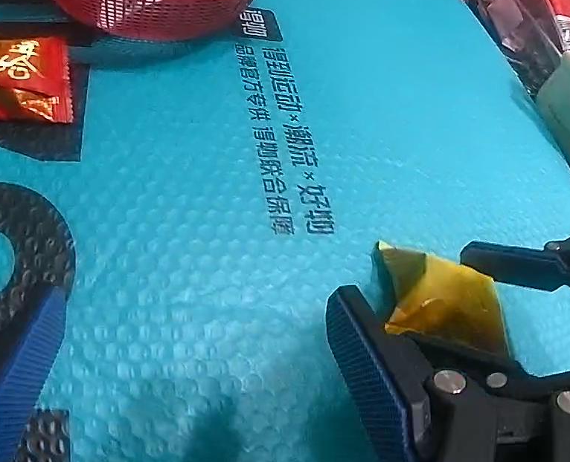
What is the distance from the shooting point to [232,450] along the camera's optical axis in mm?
162

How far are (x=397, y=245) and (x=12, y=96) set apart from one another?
20.9 cm

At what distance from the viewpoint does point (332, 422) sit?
181 mm

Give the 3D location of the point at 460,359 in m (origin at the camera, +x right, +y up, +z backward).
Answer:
(0.065, -0.047, -0.154)

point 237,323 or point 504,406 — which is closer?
point 504,406

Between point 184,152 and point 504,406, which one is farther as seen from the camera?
point 184,152

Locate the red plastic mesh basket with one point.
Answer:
(149,3)

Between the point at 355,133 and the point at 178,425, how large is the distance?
0.19 metres

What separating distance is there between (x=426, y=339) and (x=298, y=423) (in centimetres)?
6.1

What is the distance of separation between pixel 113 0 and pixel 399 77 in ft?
0.68

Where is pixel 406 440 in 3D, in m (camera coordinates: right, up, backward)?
(0.023, -0.038, -0.075)

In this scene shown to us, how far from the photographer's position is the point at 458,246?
9.91 inches

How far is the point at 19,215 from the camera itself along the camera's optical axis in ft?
0.57

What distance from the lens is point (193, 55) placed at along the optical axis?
25.6cm

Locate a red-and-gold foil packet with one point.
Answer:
(4,73)

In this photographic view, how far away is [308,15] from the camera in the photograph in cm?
31.8

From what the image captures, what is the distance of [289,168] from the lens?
237 millimetres

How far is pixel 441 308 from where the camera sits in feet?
0.61

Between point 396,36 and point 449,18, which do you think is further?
point 449,18
